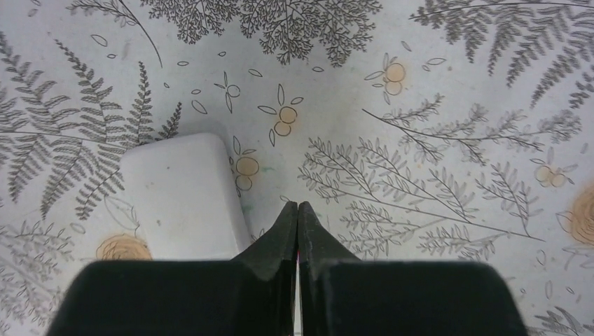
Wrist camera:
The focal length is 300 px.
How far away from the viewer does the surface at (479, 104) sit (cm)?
16.4 centimeters
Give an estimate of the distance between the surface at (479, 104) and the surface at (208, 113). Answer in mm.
147 millimeters
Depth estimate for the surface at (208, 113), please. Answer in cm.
16.4 centimeters
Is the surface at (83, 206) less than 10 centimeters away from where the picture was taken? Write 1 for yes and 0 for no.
0
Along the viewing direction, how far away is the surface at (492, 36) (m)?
0.155 meters
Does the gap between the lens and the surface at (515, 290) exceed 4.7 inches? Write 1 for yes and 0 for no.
1
